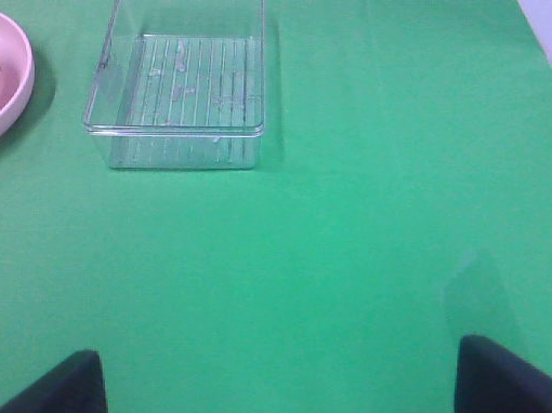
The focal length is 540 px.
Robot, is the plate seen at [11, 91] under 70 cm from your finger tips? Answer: yes
